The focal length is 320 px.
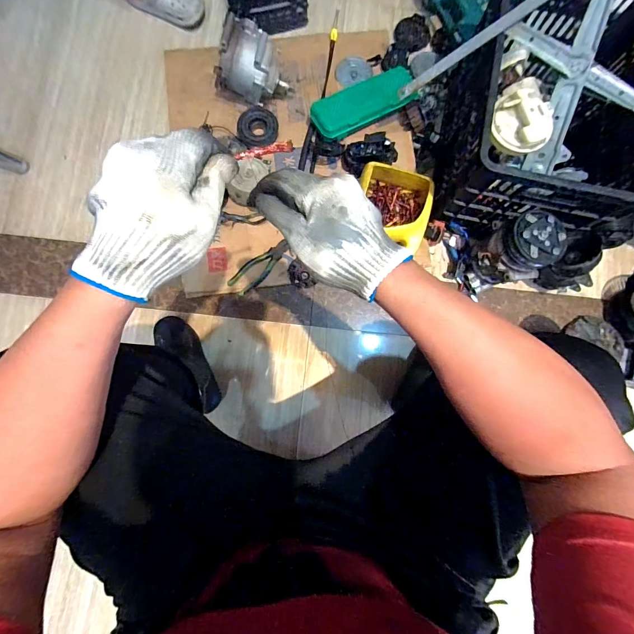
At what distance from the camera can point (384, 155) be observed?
78.5cm

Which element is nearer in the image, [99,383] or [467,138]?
[99,383]

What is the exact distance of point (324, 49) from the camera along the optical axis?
0.877 metres

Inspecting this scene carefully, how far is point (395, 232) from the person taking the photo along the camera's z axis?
76.6 cm

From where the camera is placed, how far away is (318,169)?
0.839m

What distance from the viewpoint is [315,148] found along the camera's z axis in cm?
84.5

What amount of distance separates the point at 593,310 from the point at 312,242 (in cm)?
93.7

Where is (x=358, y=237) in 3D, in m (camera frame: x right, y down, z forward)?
(0.032, -0.062, 0.248)

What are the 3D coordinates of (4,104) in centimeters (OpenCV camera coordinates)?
(-87.7, -59.7, 89.6)

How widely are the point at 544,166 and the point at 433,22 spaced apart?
560mm

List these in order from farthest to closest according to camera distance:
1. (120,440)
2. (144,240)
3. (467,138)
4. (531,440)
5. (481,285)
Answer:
(481,285) > (467,138) > (120,440) > (531,440) > (144,240)

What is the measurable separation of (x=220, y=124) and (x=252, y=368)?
0.650 meters

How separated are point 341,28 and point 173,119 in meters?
0.546

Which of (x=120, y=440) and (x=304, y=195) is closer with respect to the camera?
(x=304, y=195)

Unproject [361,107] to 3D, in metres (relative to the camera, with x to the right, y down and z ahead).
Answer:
(0.111, -0.528, 0.808)

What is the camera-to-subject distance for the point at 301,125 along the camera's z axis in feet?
2.803

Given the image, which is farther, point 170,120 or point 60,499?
point 170,120

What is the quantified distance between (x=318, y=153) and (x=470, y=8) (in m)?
0.540

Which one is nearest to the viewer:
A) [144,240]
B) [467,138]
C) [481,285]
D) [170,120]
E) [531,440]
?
[144,240]

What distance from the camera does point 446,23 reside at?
876 mm

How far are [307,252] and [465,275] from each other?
2.158 feet

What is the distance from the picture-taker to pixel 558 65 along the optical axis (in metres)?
0.590

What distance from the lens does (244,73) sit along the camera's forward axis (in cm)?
75.7
